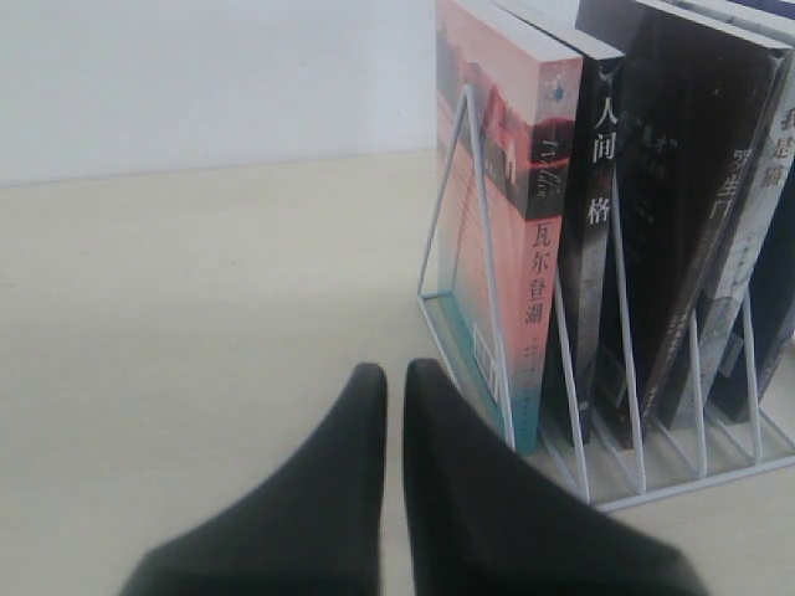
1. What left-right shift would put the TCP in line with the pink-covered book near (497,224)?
Right: 49mm
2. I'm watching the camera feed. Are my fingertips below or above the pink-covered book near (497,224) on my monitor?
Below
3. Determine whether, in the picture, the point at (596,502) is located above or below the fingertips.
Below
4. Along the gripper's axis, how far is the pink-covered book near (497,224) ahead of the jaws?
Around 193mm
